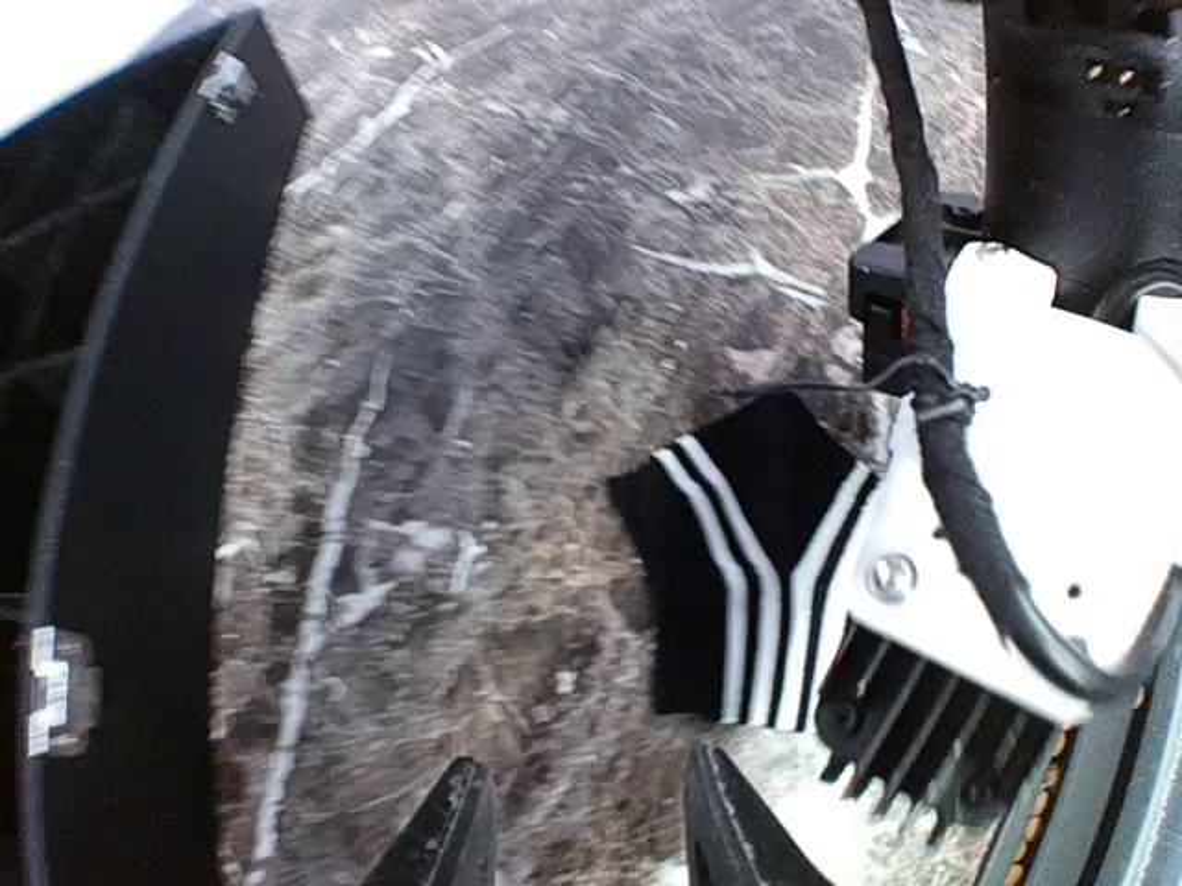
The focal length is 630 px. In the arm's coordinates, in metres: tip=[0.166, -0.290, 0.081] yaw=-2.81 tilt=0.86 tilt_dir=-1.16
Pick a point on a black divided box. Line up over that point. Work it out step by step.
Black divided box: pixel (100, 526)
Where the gripper would land: (612, 758)
Offset right in the picture ≈ -0.131 m
Offset up in the picture ≈ 0.049 m
Picture right, in the arm's axes = (cos(yaw), sin(yaw)) = (cos(-2.81), sin(-2.81)) = (-0.946, -0.326)
Picture up, in the arm's axes = (-sin(yaw), cos(yaw)) = (0.326, -0.946)
Move = offset right × picture right + offset up × picture up = -0.131 × (-0.946, -0.326) + 0.049 × (0.326, -0.946) = (0.140, -0.004) m
Target = tip + move = (0.166, -0.290) + (0.140, -0.004) = (0.306, -0.294) m
Length of the move = √(0.140² + (-0.004)²) = 0.140 m
Lined up before moving (within 0.02 m)? 0.140 ≥ 0.02, so no
